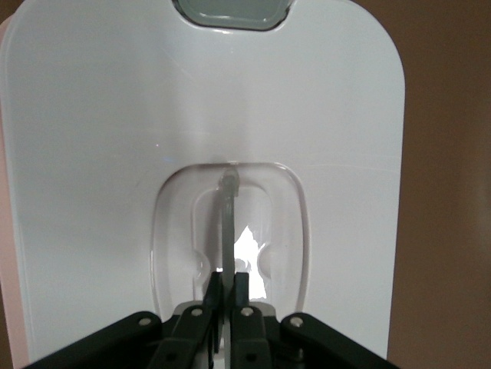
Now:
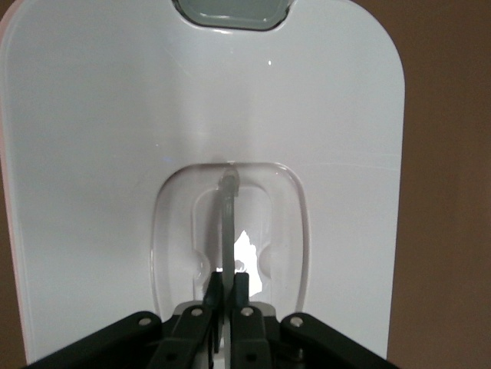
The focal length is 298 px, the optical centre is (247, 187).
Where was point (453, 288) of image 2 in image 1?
[437, 288]
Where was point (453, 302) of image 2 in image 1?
[437, 302]
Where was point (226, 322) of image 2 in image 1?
on the gripper
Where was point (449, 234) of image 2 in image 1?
[432, 236]
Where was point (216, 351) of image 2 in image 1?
on the gripper
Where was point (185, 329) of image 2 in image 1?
on the gripper
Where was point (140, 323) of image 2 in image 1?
on the gripper
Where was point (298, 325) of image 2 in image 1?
on the gripper
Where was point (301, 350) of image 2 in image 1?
on the gripper
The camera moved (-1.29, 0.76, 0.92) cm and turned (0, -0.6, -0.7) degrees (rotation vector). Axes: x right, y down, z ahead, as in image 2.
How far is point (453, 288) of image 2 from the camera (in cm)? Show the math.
Same point in image 1: (437, 288)
Lens distortion: small
With the camera's turn undone = (437, 288) rotated by (0, 0.6, 0.7) degrees = (440, 291)
Parallax in x = 440 − 453 = -13 px
Pixels from centre = 440 − 247 = 193 px
Depth = (focal length × move right − pixels from centre × move ahead) / parallax = (298 × (-1.29) − 193 × 0.92) / (-13) = (-384.42 − 177.56) / (-13) = -561.98 / (-13) = 43.2 cm
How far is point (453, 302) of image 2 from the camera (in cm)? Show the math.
Same point in image 1: (437, 302)
Lens distortion: small
With the camera's turn undone = (437, 302) rotated by (0, 0.6, 0.7) degrees = (440, 305)
Parallax in x = 440 − 453 = -13 px
Pixels from centre = 440 − 247 = 193 px
Depth = (focal length × move right − pixels from centre × move ahead) / parallax = (298 × (-1.29) − 193 × 0.92) / (-13) = (-384.42 − 177.56) / (-13) = -561.98 / (-13) = 43.2 cm
